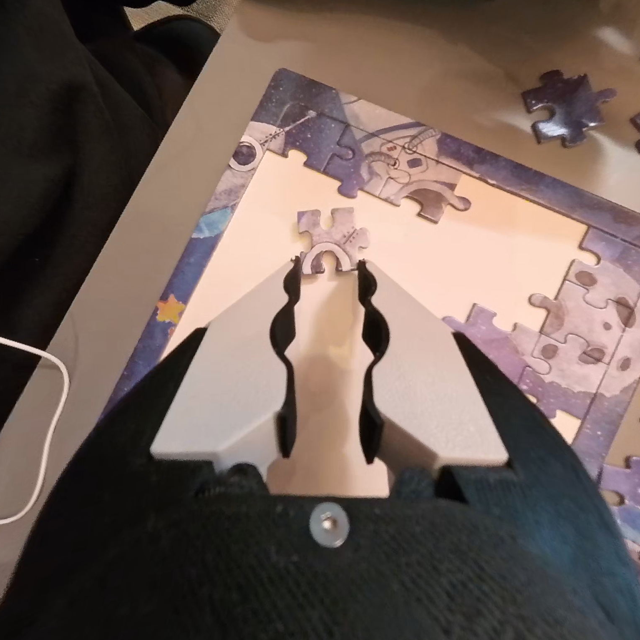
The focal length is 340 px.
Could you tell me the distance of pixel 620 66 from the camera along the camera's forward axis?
0.476ft

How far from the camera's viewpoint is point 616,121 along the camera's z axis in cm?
14.6

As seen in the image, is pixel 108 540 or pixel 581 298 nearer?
pixel 108 540

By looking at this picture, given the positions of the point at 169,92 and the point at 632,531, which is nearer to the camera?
the point at 632,531

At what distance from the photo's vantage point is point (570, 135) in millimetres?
148

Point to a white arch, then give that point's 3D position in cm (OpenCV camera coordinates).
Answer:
(331,243), at (0.6, -3.7, 15.6)

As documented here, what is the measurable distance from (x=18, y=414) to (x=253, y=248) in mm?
146

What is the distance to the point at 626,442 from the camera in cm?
14.7

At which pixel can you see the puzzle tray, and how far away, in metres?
[429,251], 0.156 metres

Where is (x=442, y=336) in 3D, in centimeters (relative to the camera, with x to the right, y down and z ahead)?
(3.3, 0.4, 9.1)

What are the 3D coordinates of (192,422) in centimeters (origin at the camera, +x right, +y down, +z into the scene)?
(-2.6, 2.0, 7.2)

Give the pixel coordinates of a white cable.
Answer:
[36, 351]

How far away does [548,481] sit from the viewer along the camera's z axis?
6.0cm

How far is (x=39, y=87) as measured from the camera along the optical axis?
0.150 m

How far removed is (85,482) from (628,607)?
0.084 metres

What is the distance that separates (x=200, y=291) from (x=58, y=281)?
7.7 centimetres

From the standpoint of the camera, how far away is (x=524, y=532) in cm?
5.5

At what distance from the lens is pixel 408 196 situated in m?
0.157

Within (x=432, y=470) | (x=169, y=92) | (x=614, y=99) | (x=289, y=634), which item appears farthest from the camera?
(x=169, y=92)

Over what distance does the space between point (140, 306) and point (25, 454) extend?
0.305 feet
